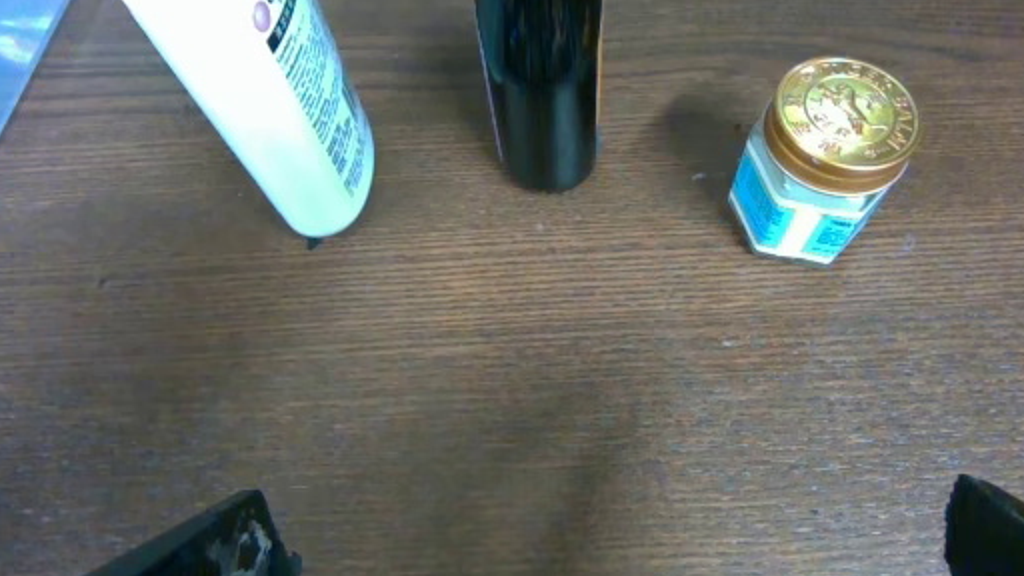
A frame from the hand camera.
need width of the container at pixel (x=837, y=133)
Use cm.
3.8 cm
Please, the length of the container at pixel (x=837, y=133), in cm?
6.1 cm
